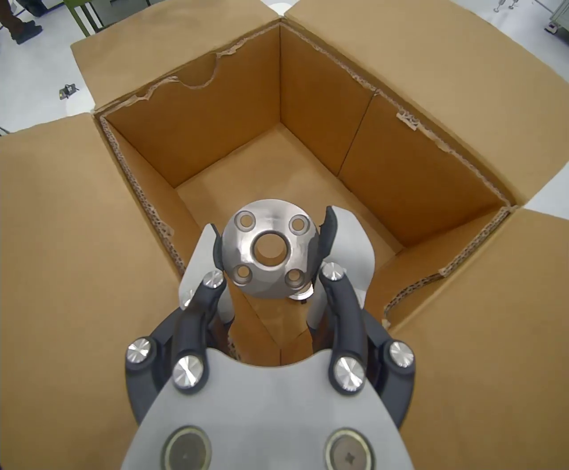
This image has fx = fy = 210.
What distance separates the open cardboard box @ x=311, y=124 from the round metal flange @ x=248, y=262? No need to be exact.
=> My estimate is 27 cm.
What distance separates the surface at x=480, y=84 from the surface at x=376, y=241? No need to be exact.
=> My estimate is 20 cm.
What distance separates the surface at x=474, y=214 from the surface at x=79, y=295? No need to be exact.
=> My estimate is 30 cm.
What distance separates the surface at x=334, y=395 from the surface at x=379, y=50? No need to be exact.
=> My estimate is 26 cm.
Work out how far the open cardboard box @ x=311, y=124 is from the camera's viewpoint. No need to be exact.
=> Looks like 31 cm.
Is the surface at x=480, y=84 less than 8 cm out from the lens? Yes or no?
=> no
